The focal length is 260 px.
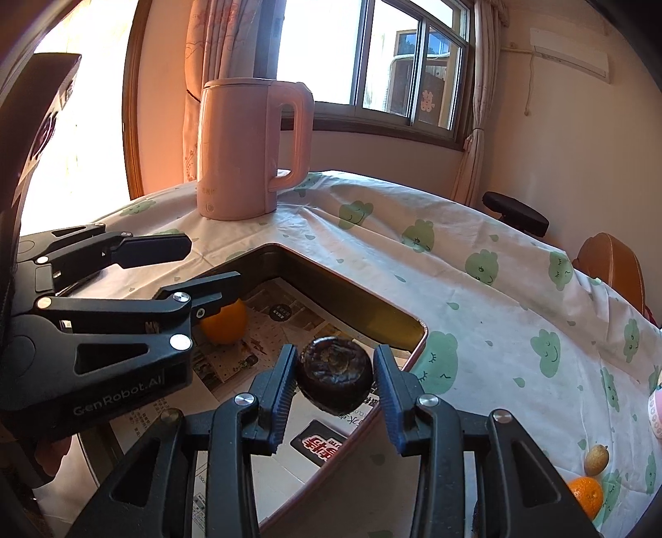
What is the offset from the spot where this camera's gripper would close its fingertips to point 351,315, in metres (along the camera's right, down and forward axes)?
(0.013, -0.013, 0.065)

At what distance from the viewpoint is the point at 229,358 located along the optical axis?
16.7cm

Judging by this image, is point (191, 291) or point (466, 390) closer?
point (191, 291)

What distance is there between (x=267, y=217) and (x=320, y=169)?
0.98 m

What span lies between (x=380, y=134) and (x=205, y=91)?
127.5 centimetres

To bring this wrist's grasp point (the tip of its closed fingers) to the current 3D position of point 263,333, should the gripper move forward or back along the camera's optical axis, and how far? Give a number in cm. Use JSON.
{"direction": "forward", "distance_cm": 6.0}

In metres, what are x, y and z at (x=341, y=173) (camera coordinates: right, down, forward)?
(0.014, -0.192, 0.407)

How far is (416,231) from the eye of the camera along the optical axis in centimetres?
31.8

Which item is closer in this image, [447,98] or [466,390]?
[466,390]

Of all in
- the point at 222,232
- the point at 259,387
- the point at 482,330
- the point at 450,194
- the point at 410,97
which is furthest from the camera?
the point at 450,194

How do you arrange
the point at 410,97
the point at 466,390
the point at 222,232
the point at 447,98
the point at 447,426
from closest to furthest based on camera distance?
the point at 447,426
the point at 466,390
the point at 222,232
the point at 410,97
the point at 447,98

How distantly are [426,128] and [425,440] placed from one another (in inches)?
79.27

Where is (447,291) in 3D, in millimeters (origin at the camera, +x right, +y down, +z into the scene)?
(122, 7, 256)

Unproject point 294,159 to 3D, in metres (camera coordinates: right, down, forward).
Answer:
(-0.055, -0.175, 0.321)

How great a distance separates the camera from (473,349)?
0.632 feet

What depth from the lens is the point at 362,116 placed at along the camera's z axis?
1.21 metres

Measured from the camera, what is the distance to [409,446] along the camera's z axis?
0.06 meters

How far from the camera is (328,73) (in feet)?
3.24

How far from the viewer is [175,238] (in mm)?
139

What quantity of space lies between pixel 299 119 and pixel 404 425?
0.35 m

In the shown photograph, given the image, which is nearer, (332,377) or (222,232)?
(332,377)

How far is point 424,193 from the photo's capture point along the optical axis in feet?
1.12

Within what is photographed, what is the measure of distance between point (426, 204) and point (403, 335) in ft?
0.76

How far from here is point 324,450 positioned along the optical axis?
0.394ft

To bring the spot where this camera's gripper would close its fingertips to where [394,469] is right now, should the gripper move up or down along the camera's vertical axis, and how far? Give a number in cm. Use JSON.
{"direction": "down", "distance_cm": 6.9}

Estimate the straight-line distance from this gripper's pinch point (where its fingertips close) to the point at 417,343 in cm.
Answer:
6.1

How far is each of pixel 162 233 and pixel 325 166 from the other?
42.47 inches
